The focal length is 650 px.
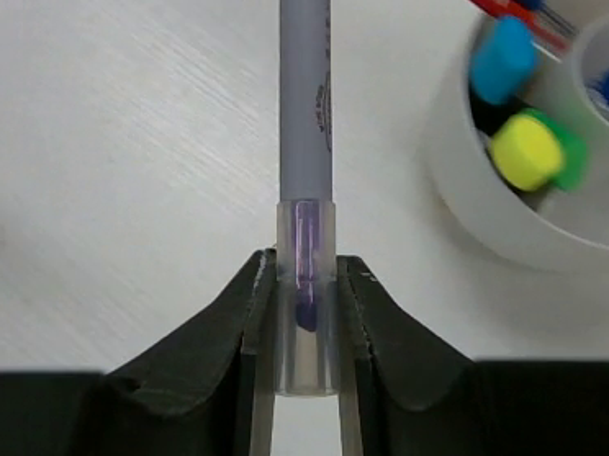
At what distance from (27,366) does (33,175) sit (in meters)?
0.104

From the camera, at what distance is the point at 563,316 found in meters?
0.369

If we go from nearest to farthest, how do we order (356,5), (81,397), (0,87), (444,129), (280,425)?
1. (81,397)
2. (444,129)
3. (280,425)
4. (0,87)
5. (356,5)

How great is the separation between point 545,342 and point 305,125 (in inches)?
11.32

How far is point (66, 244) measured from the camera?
35.3 centimetres

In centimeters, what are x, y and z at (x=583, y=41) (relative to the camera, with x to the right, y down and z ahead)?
(12.2, -8.2, 27.5)

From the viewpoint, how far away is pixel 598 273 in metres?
0.377

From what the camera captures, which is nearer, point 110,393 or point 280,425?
point 110,393

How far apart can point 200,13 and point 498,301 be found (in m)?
0.247

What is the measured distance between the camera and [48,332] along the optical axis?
343mm

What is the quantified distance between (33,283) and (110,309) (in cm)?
4.4

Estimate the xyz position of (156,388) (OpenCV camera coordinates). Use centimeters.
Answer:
(-1.7, 1.8, 7.5)

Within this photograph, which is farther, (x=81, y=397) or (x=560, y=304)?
(x=560, y=304)

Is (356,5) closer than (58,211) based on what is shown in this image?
No

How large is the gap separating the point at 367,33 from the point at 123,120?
15.8 centimetres

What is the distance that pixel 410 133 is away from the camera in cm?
38.5

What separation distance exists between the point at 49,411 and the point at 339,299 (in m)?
0.088

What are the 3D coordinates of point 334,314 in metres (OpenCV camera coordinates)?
(0.006, 0.017, 0.127)

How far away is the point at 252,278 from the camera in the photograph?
12.6 cm

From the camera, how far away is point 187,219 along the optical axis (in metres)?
0.362

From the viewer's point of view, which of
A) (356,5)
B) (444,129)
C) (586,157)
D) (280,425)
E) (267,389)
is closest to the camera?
(267,389)

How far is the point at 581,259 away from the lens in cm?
30.4

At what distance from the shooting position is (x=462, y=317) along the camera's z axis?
0.364 meters
